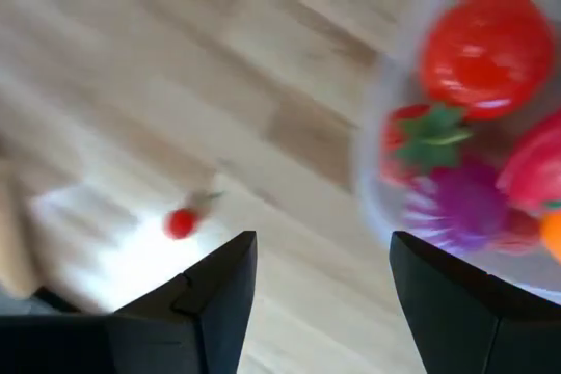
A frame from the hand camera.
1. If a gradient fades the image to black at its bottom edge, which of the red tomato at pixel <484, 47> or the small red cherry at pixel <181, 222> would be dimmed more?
the small red cherry
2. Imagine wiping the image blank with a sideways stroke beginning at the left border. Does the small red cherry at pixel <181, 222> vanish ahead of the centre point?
yes
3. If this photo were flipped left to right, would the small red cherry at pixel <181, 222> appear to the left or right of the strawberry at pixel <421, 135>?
right
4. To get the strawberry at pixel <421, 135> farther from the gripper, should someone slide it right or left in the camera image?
right
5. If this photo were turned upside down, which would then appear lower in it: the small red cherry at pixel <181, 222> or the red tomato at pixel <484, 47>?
the red tomato
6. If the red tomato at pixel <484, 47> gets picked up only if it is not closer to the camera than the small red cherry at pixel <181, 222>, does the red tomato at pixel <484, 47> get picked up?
no
